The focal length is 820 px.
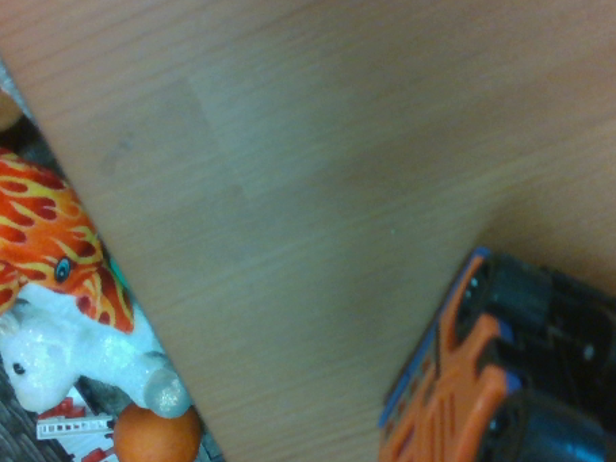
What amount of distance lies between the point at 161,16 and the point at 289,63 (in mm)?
28

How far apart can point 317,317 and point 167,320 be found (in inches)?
1.44

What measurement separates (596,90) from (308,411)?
102mm

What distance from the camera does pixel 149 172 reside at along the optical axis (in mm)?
185

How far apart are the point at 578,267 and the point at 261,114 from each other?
0.258 ft

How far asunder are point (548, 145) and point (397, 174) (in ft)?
0.106

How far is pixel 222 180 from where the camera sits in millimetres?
185

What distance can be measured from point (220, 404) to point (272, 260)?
0.043m

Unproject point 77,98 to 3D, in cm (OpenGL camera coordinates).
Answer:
(-5.0, 2.9, -17.9)

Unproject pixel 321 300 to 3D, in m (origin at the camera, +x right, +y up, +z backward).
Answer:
(0.003, -0.016, -0.195)

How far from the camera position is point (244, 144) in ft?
0.593

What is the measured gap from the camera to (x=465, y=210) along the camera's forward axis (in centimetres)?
18.3

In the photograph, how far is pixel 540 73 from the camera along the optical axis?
0.558 ft

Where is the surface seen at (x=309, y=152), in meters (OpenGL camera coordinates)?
(0.000, 0.017, -0.180)

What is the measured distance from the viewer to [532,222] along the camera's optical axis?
0.600 ft

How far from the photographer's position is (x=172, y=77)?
17.6 cm

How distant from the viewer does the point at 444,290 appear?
0.190 meters

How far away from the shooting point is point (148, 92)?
177 mm
